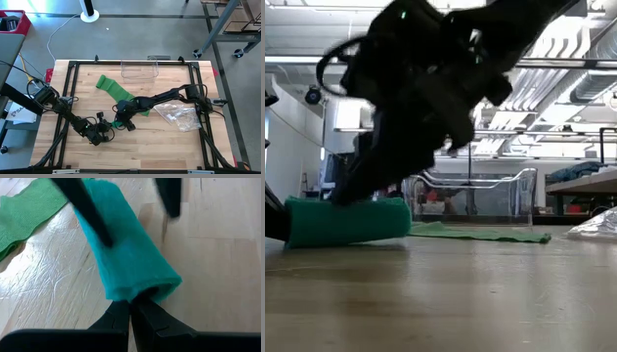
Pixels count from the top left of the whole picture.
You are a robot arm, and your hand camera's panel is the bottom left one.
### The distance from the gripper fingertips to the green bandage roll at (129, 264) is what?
1.1 in.

